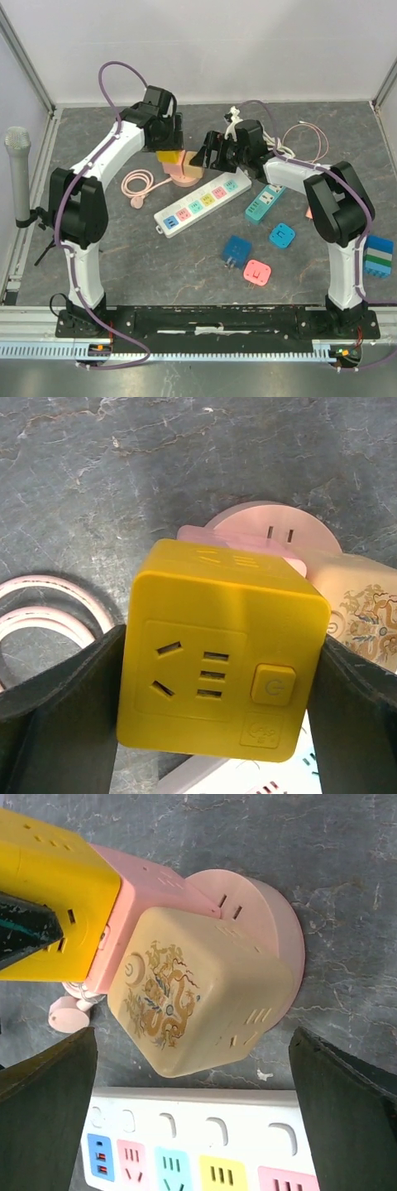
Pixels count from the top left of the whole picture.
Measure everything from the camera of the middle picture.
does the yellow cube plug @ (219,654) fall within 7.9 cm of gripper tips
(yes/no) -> Yes.
